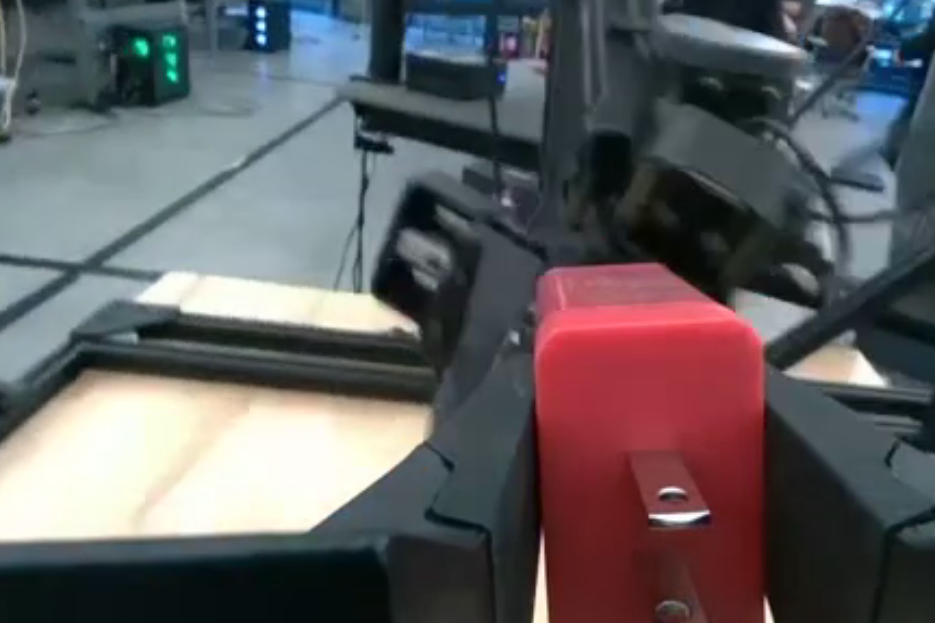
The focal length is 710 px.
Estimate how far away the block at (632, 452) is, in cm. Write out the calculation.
Real size ≈ 2.8 cm
Opposite edges: (539, 452), (764, 452)
Size in pixels = 764 − 539 = 225 px
Distance = focal length × real size ÷ size in pixels = 710 × 2.8 ÷ 225 = 8.8 cm
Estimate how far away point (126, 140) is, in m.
3.85
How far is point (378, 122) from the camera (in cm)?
102.9
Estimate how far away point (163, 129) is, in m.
4.12
